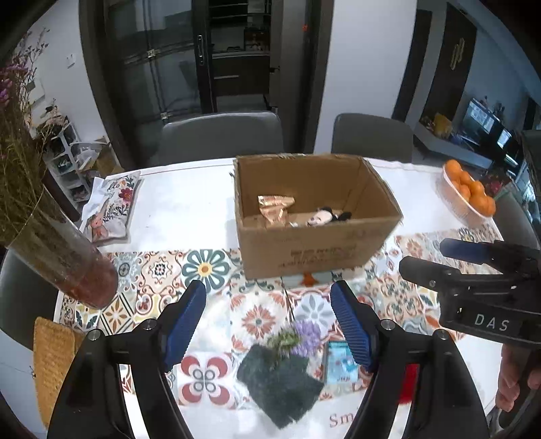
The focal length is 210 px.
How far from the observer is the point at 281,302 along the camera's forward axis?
33.4cm

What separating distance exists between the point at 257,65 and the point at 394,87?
213.3 centimetres

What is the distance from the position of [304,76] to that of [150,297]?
157.2cm

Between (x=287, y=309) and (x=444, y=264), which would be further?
(x=444, y=264)

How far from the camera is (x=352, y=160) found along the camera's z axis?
338 millimetres

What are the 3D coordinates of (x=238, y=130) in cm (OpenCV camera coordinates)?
(-8.5, -28.2, 54.0)

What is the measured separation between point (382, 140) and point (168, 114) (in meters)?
1.379

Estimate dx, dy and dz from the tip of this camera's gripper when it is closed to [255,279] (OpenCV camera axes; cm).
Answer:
(-2.2, 5.3, 22.6)

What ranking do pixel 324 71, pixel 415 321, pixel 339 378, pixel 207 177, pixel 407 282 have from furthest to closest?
pixel 324 71, pixel 207 177, pixel 407 282, pixel 415 321, pixel 339 378

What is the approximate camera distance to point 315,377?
10.15 inches

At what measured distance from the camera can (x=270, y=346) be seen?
0.825 ft

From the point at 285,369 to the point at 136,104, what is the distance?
5.573 feet

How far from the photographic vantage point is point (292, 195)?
394mm

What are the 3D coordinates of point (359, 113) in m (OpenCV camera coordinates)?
(0.309, -0.393, 0.578)

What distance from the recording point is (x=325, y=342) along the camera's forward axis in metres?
0.292

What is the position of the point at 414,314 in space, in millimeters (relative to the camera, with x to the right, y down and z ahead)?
(286, 166, 307)

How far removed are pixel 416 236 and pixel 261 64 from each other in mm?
3056

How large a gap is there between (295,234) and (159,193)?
406 millimetres

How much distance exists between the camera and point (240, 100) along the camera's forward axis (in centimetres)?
267.0

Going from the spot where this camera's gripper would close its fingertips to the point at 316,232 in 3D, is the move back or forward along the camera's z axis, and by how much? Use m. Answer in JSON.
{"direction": "forward", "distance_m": 0.119}

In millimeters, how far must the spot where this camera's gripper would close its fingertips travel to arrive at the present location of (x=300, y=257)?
174

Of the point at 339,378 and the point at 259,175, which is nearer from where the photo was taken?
the point at 339,378

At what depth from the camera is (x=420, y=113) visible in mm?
1830

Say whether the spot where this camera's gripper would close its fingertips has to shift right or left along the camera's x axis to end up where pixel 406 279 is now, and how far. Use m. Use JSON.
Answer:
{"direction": "right", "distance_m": 0.103}

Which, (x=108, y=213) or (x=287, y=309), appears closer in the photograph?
(x=287, y=309)

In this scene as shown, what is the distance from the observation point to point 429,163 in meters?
1.925

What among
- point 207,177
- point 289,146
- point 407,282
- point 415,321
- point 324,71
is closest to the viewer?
point 415,321
